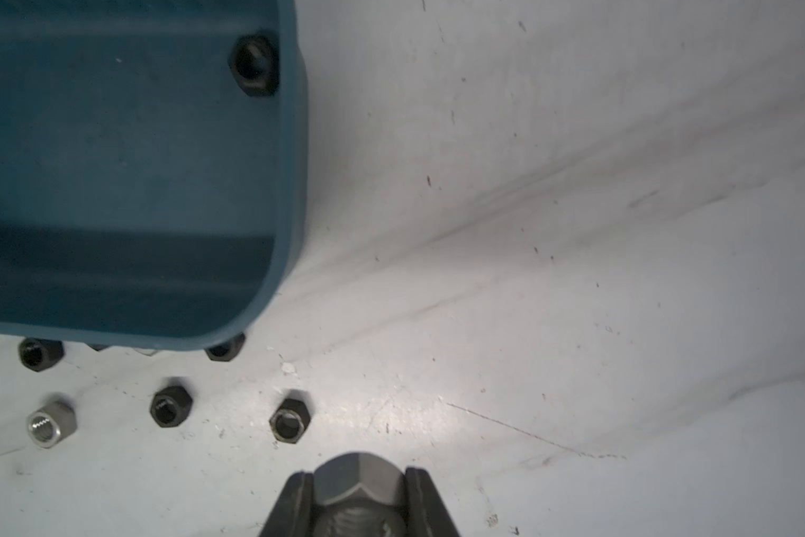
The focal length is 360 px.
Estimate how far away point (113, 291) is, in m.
0.210
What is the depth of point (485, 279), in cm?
19.2
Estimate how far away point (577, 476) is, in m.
0.199
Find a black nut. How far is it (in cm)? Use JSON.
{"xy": [42, 352], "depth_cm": 22.1}
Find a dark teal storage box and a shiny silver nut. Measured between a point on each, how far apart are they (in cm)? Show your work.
Dark teal storage box: at (84, 185), depth ≈ 21.1 cm
Shiny silver nut: at (356, 484), depth ≈ 8.5 cm
Difference across the image ≈ 19.1 cm
Depth difference = 21.1 - 8.5 = 12.6 cm
Straight-line distance = sqrt(difference across the image^2 + depth difference^2) = sqrt(19.1^2 + 12.6^2) = 22.9 cm
